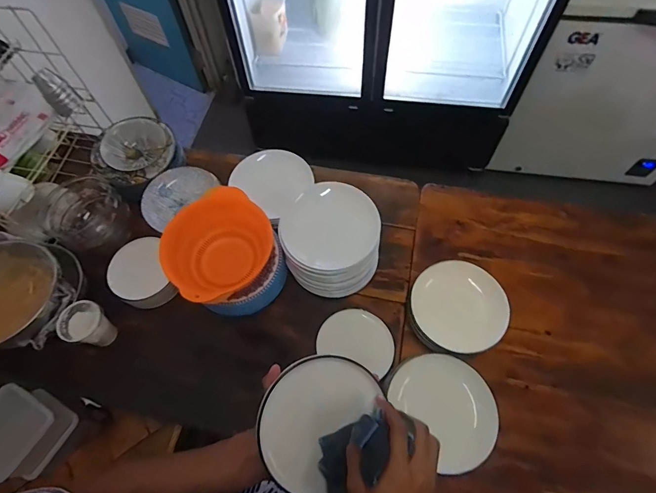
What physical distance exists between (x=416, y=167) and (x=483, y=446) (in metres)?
1.376

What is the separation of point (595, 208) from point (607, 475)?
649mm

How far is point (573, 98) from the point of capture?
1503 mm

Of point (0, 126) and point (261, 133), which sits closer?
point (0, 126)

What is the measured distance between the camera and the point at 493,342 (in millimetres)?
761

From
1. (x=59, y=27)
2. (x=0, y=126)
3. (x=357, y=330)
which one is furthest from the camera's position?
(x=59, y=27)

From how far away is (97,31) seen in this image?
1.406 metres

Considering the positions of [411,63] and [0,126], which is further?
[411,63]

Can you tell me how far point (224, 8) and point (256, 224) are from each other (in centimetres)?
102.8

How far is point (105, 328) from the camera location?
790 mm

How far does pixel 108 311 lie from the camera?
0.865 meters

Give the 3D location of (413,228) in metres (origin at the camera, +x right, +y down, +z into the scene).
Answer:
(0.219, -0.047, 0.971)

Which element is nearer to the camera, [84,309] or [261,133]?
[84,309]

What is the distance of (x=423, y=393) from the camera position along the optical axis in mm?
672

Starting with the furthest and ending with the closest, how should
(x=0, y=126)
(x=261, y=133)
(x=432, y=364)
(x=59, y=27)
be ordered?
(x=261, y=133), (x=59, y=27), (x=0, y=126), (x=432, y=364)

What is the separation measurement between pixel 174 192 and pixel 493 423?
865 mm

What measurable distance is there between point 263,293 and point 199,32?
182.5 centimetres

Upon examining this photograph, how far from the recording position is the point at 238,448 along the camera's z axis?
1.562 feet

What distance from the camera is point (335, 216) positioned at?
32.72 inches

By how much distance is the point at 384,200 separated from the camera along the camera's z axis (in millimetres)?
1016

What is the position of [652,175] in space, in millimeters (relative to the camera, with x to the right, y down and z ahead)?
(1451, -316, 1718)

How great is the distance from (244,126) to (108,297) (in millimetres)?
1314

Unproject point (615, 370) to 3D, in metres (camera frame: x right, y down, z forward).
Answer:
(0.612, 0.265, 0.807)
